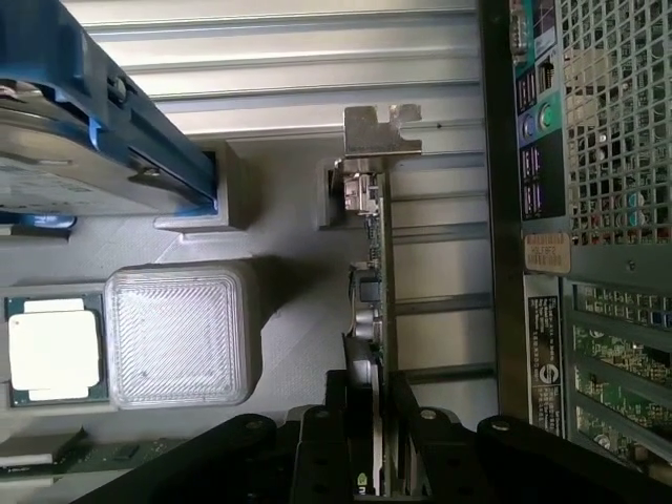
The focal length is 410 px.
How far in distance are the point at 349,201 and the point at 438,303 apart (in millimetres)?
106

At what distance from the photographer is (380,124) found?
0.104 metres

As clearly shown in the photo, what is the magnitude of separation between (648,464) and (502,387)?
0.279 feet

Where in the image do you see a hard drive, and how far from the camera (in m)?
[63, 158], 0.107 m

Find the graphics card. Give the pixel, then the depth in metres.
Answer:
(376, 273), 0.151 metres

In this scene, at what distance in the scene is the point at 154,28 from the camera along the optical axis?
0.225 meters

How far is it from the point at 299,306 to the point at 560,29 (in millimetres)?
174

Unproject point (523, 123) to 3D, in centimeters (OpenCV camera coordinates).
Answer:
(9.6, -6.8, 21.0)

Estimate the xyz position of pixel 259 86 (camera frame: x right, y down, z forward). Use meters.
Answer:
(-0.042, -0.094, 0.227)

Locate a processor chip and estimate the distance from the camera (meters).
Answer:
(53,352), 0.200 meters

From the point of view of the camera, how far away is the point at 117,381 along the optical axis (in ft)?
0.265

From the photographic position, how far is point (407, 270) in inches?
9.09

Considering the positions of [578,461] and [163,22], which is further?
[163,22]

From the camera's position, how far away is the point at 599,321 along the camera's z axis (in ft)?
0.659

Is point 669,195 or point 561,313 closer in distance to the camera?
point 669,195

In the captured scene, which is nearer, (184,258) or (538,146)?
(538,146)

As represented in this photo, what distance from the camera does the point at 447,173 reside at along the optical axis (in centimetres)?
23.1

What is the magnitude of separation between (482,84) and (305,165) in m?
0.109

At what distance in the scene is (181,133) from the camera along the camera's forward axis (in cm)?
14.4

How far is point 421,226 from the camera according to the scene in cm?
23.1
